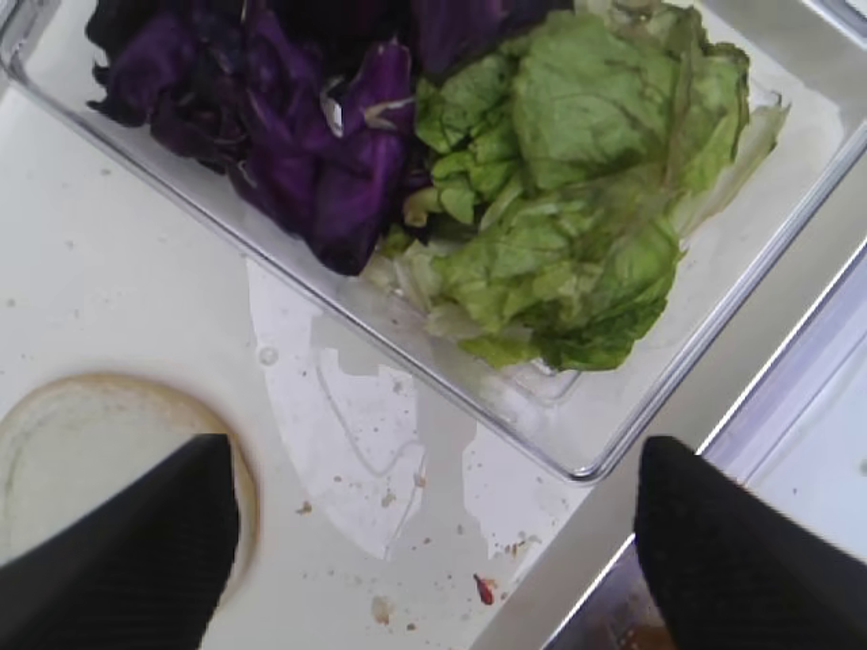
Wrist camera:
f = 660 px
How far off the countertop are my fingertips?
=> 10.3 centimeters
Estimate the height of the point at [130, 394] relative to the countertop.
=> 1.5 centimeters
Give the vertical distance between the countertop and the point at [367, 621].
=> 0.0 centimeters
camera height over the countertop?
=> 21.8 centimeters
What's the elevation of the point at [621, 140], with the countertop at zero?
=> 4.1 centimeters
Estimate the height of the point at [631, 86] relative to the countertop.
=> 3.8 centimeters
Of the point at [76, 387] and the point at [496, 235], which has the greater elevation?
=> The point at [496, 235]
